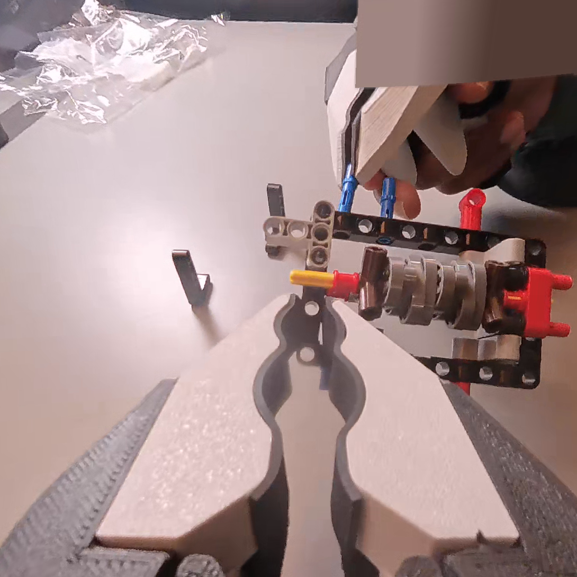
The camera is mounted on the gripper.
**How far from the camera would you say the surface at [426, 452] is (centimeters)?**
7.4 centimeters

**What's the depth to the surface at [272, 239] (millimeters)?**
146 millimeters

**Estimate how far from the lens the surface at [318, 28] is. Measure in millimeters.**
588 millimeters

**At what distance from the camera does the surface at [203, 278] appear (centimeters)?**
26.5 centimeters

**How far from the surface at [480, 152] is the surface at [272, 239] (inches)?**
6.0 inches

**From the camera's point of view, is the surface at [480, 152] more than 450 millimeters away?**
no

